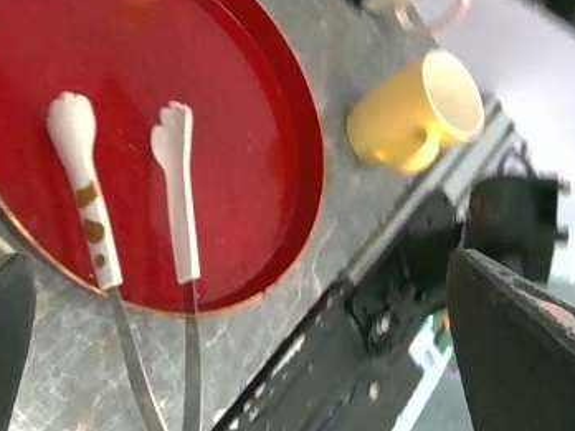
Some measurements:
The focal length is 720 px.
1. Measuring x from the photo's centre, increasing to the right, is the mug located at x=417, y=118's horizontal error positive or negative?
positive
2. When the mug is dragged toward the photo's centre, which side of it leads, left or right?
left
